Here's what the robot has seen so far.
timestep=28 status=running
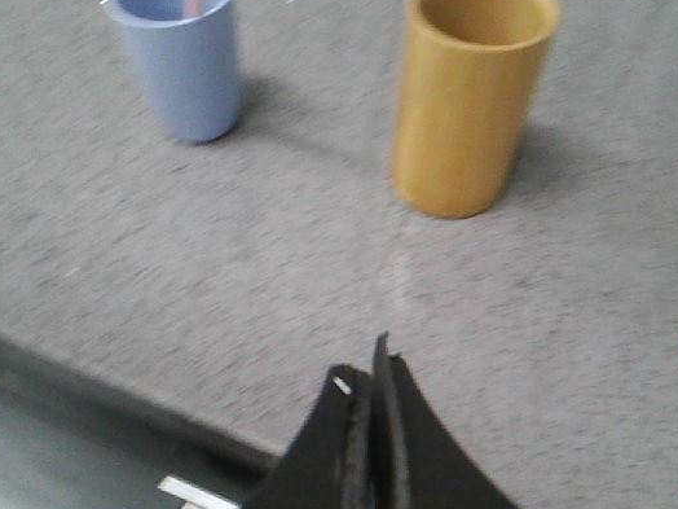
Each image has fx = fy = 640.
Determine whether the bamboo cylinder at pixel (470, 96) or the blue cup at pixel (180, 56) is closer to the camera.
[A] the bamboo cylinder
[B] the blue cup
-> A
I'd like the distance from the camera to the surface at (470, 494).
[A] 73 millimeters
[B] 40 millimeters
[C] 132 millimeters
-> A
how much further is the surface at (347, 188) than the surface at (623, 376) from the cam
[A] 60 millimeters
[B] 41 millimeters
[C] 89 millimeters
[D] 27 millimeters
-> C
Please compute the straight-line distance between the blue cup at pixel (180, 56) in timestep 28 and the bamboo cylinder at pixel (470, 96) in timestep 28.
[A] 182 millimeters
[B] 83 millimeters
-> A
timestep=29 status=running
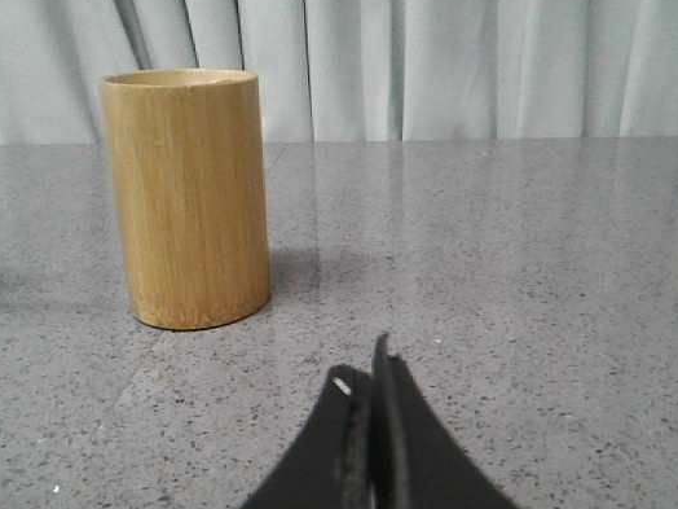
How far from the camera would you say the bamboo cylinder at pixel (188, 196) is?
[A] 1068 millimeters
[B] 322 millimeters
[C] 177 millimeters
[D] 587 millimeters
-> B
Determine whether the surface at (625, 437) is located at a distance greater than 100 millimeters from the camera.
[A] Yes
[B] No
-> A
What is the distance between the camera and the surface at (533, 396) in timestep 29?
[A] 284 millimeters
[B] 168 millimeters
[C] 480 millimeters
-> A
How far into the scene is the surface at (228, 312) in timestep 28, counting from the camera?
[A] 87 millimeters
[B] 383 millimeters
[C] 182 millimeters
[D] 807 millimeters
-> B
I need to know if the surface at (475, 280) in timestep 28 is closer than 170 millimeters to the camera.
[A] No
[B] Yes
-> A
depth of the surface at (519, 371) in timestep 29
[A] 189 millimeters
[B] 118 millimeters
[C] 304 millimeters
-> C
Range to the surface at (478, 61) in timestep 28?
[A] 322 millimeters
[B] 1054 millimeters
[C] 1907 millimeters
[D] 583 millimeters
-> A
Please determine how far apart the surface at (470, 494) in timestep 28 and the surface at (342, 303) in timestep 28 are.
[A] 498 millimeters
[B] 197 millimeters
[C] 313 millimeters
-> C
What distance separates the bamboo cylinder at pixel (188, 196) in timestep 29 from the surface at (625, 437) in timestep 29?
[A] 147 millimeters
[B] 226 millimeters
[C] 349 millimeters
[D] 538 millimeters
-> B
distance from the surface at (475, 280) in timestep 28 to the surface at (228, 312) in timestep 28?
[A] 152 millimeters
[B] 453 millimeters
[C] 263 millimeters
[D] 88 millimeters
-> A
